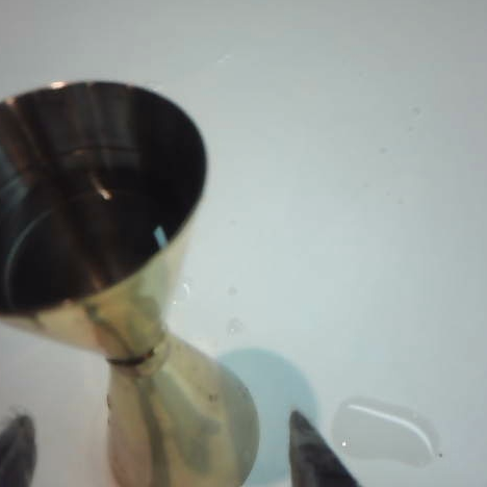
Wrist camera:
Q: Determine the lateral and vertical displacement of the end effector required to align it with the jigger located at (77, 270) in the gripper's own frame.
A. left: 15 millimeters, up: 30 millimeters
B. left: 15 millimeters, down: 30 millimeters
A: A. left: 15 millimeters, up: 30 millimeters
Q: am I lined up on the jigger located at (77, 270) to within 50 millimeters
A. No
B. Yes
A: B. Yes
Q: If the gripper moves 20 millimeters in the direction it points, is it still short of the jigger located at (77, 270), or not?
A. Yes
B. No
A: B. No
